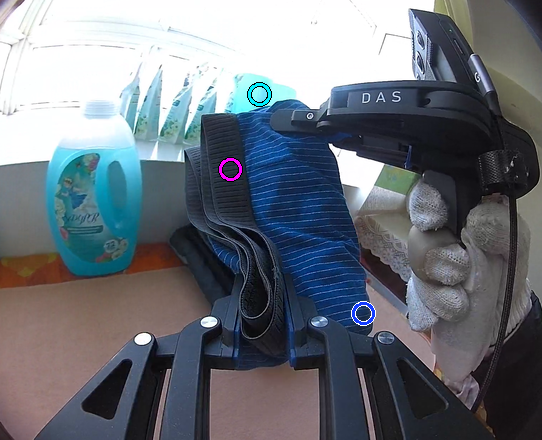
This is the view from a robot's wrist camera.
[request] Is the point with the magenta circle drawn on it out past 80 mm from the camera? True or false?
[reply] true
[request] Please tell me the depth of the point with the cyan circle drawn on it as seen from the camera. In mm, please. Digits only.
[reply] 473
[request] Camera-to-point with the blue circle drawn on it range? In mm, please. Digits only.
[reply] 117
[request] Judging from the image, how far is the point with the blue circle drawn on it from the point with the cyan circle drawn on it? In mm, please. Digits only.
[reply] 515
